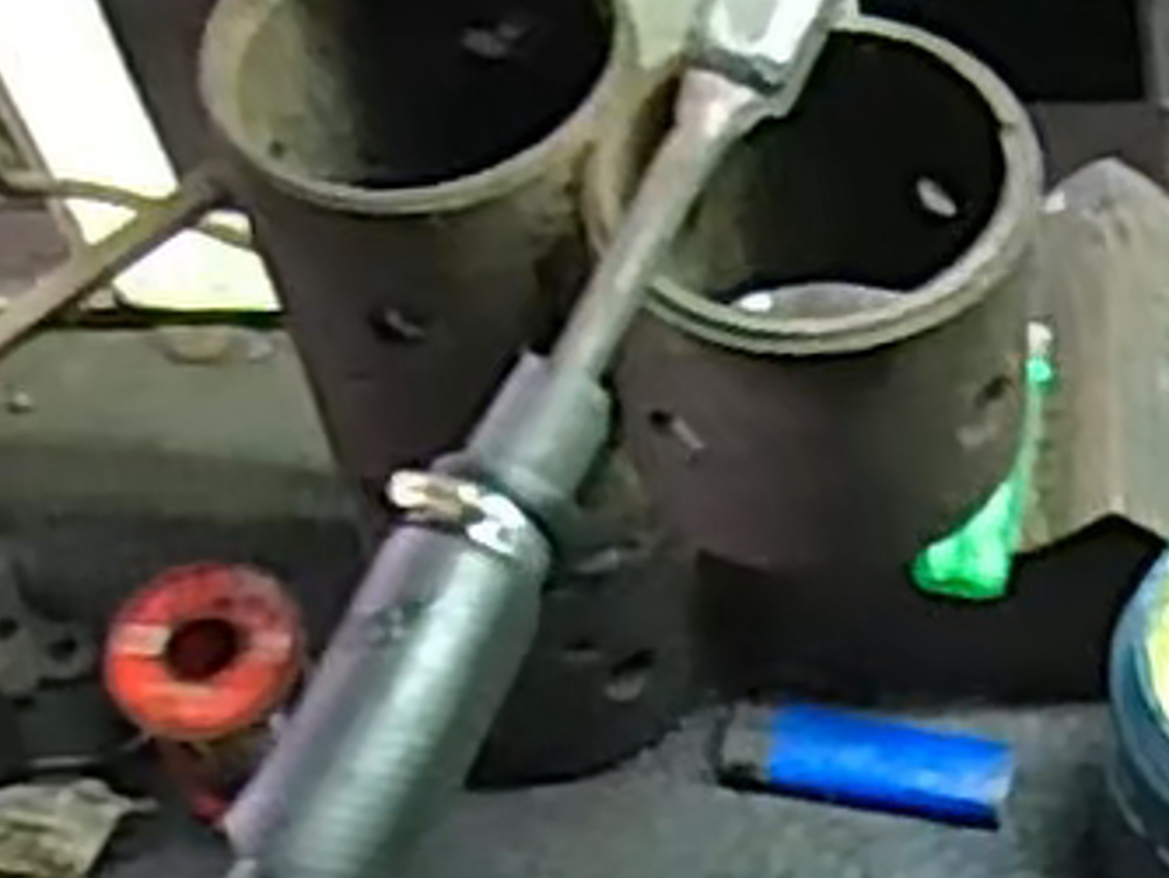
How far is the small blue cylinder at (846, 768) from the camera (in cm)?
64.1
